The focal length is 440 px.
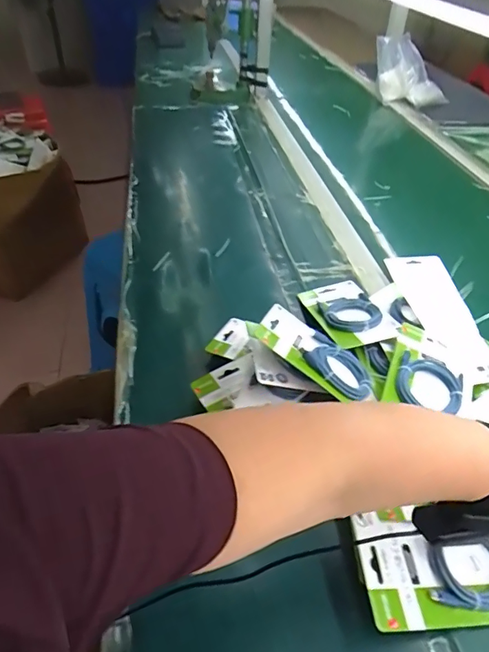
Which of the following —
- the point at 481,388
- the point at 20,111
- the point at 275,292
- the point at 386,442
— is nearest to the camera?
the point at 386,442

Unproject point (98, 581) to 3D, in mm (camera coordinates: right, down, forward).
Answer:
(-60, 105, 182)

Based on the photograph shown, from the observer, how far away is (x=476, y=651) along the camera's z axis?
1.254 feet

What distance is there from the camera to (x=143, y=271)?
0.768m

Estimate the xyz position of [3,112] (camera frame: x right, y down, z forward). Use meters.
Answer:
(-1.156, -1.024, 2.133)

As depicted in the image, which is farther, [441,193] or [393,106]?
[441,193]

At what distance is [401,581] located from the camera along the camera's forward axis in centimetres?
39.7

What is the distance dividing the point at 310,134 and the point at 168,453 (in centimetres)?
176.8

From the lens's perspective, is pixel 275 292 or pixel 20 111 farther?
pixel 20 111

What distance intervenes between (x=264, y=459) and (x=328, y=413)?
60 millimetres

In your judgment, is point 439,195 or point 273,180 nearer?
point 273,180

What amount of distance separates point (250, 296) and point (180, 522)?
574 mm

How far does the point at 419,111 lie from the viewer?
5.003ft

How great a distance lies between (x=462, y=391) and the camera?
0.533 m

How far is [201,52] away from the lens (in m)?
1.824

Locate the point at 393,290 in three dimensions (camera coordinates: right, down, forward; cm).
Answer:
(24.2, -5.8, 72.1)

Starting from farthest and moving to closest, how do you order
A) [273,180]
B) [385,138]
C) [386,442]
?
[385,138], [273,180], [386,442]

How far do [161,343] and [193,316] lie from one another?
14.5cm

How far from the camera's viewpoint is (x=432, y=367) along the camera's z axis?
0.540 metres

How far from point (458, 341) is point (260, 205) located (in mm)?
515

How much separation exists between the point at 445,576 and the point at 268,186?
871 mm

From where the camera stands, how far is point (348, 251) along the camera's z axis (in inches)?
33.18

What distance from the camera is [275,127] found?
4.109 ft
